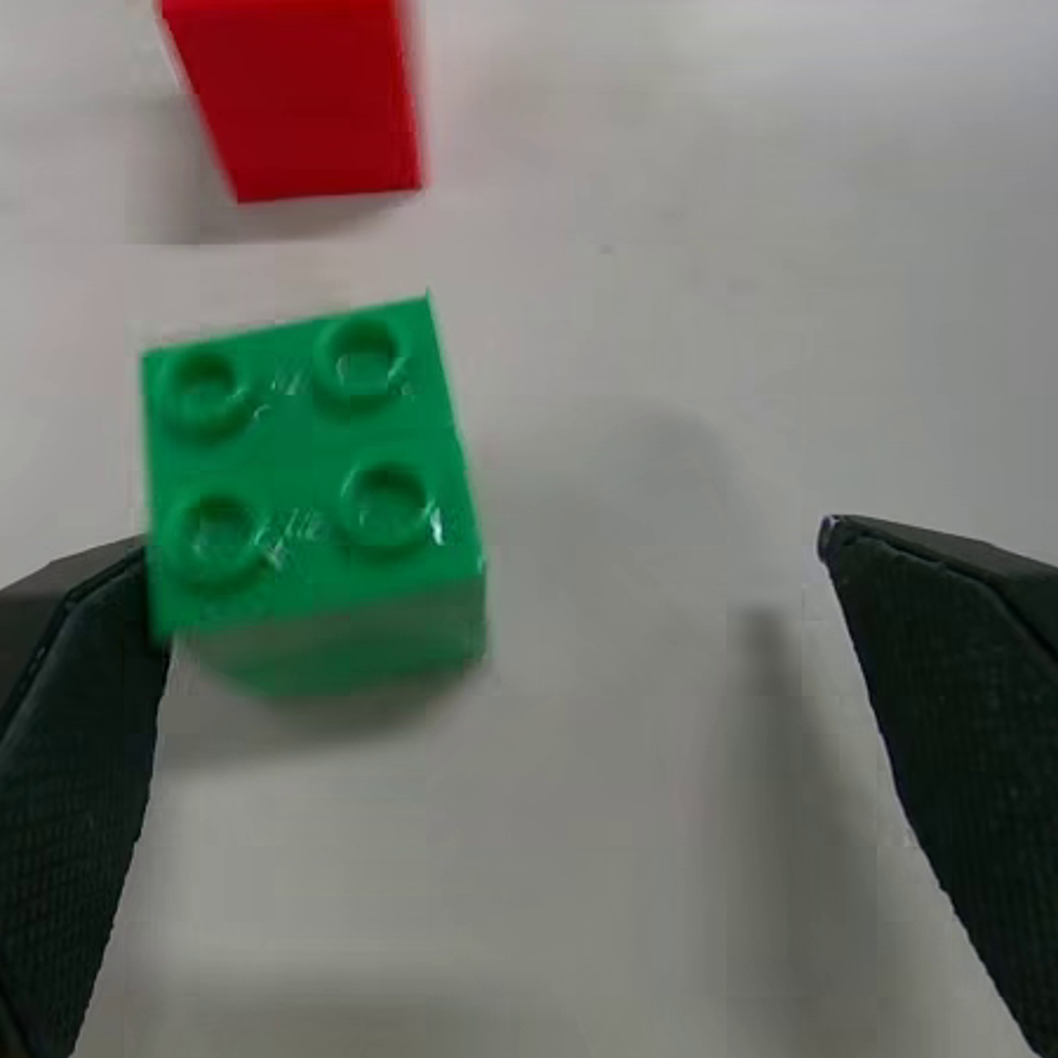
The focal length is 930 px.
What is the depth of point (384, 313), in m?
0.094
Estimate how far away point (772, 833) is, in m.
0.104
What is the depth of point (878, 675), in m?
0.090
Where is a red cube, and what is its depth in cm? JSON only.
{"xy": [290, 64], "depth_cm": 11.7}
